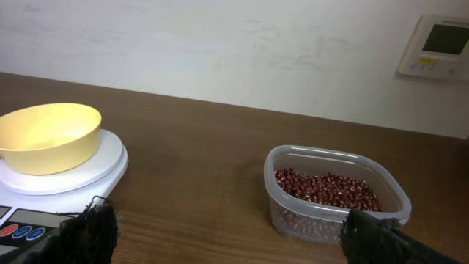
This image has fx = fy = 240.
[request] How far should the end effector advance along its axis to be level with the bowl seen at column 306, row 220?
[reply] approximately 12.5 cm
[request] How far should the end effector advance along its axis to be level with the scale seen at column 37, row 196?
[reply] approximately 14.2 cm
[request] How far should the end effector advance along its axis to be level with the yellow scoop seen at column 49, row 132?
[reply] approximately 23.5 cm
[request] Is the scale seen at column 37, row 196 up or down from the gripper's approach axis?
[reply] down
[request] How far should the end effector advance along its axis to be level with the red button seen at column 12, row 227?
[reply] approximately 10.5 cm
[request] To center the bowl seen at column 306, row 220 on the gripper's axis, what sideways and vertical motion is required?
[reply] 8.0 cm to the right / 12.5 cm down
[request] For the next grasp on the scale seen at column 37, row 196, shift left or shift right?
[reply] left
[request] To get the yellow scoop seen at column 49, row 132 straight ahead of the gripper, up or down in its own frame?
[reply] down
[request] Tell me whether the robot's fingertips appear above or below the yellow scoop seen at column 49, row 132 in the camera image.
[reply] below
